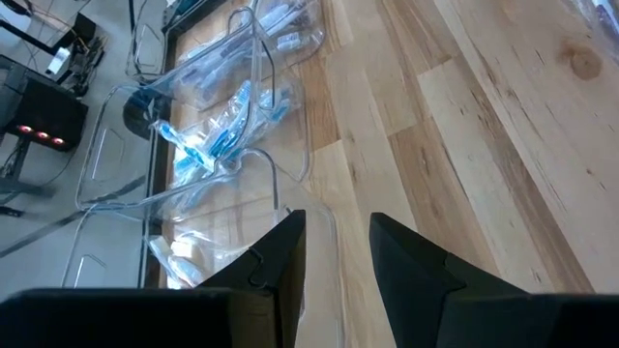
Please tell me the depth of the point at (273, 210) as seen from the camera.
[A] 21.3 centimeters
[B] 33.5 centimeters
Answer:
[B] 33.5 centimeters
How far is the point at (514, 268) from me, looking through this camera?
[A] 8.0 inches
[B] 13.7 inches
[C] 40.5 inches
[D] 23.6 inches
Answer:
[A] 8.0 inches
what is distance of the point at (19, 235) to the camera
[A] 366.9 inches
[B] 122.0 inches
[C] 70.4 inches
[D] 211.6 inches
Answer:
[B] 122.0 inches
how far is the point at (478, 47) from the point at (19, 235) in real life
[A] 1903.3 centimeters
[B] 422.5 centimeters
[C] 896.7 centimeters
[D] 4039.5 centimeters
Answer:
[B] 422.5 centimeters
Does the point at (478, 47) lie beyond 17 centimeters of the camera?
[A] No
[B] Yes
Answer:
[B] Yes
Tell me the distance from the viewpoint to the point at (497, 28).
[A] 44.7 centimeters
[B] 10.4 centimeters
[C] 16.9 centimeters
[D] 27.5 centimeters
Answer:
[D] 27.5 centimeters
